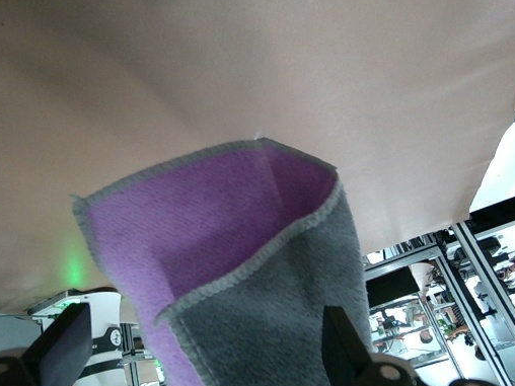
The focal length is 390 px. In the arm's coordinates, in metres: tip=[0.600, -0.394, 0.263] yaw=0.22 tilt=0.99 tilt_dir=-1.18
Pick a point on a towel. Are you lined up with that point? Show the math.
Towel: at (238, 276)
Spot straight below the gripper: (204, 315)
Offset right in the picture ≈ 0.018 m
Offset up in the picture ≈ 0.000 m
Picture right, in the arm's axes = (cos(yaw), sin(yaw)) = (cos(0.22), sin(0.22)) = (0.976, 0.218)
Picture up, in the arm's axes = (-sin(yaw), cos(yaw)) = (-0.218, 0.976)
Move = offset right * picture right + offset up * picture up = 0.018 * (0.976, 0.218) + 0.000 * (-0.218, 0.976) = (0.018, 0.004) m
New position = tip + move = (0.600, -0.394) + (0.018, 0.004) = (0.618, -0.390) m
Length of the move = sqrt(0.018^2 + 0.004^2) = 0.018 m
Lined up (within 0.02 m)? 0.018 < 0.02, so yes
